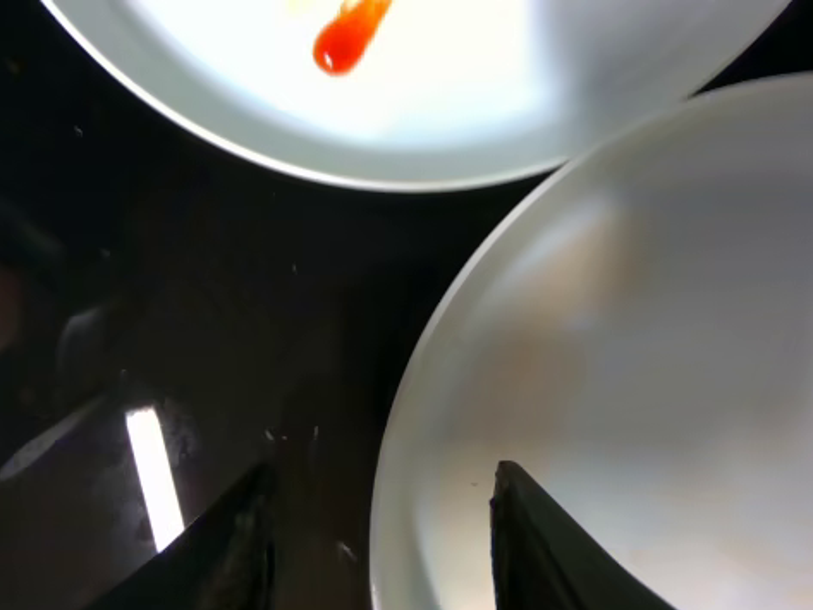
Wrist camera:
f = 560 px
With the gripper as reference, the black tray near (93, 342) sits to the left.
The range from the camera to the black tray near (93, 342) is 13.7cm.
